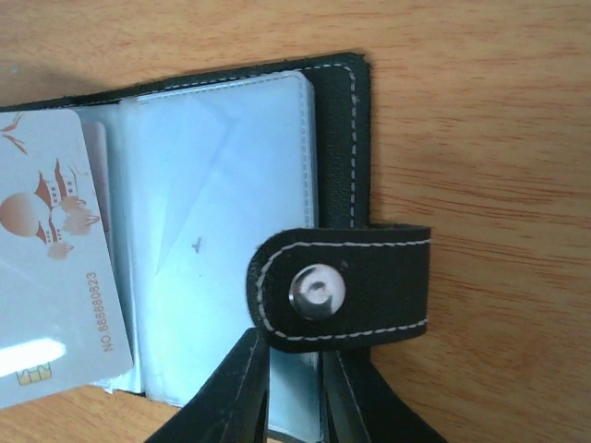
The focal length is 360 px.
**Question:** Tell me the distance from the camera to the spot at x=553, y=408. Measure in cm.
**Answer:** 8

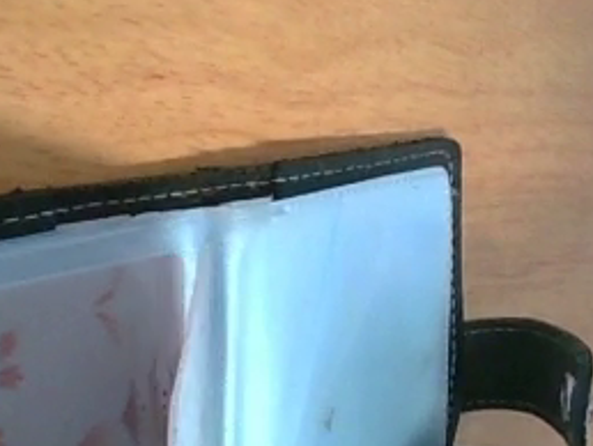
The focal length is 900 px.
**Question:** Tell me the distance from the camera to the spot at x=10, y=210. Measure in cm.
**Answer:** 12

